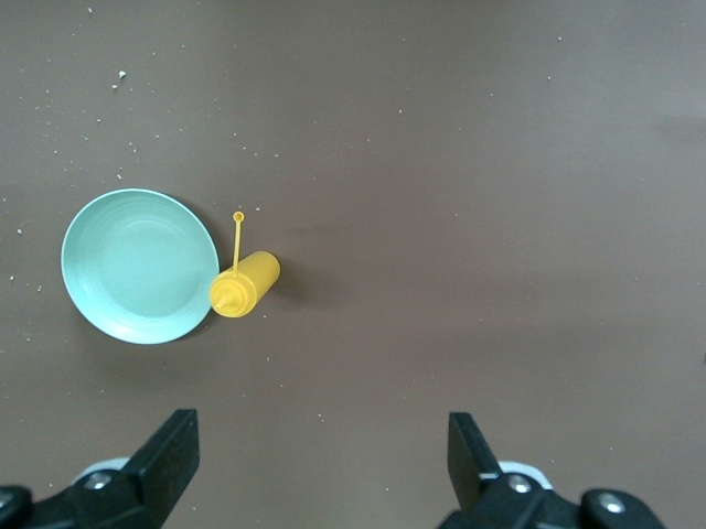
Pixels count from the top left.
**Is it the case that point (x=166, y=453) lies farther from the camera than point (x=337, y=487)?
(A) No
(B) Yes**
A

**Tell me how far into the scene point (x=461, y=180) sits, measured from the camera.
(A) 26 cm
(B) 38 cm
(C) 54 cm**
C

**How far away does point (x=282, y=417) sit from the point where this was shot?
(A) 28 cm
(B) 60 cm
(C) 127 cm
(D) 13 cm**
B

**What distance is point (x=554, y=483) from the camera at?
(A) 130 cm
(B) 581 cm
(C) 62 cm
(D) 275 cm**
C

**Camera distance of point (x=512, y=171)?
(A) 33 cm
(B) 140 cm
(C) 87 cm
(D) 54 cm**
D

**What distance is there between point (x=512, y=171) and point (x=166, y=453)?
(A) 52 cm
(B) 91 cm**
A

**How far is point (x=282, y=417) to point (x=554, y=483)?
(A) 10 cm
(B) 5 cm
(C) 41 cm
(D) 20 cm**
C

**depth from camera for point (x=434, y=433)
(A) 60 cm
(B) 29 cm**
A

